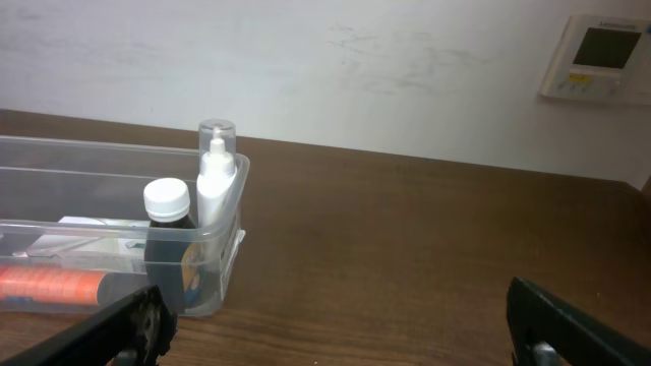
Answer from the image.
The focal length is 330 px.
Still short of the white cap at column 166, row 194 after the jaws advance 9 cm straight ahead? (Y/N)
Y.

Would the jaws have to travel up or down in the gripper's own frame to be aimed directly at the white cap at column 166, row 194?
It's down in the gripper's frame.

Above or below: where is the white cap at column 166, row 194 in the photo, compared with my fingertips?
In the photo, the white cap at column 166, row 194 is above the fingertips.

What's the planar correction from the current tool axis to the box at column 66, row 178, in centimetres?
You'd move 27.7 cm left and 7.2 cm down.

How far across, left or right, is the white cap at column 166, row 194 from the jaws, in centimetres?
Maybe 11.4 cm left.

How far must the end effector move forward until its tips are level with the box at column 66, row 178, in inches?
About 9.8 in along the axis.

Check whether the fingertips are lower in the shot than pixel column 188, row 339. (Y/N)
N.

